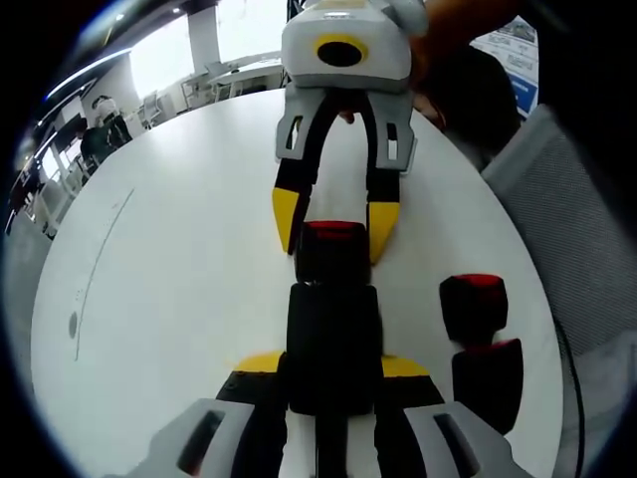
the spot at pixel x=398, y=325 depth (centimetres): 14
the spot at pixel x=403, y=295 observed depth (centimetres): 15
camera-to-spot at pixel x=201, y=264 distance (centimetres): 16
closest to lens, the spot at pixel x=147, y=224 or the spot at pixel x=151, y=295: spot at pixel x=151, y=295
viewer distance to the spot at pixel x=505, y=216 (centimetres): 20
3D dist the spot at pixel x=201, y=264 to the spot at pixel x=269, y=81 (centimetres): 265
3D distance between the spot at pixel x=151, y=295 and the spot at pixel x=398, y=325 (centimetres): 21
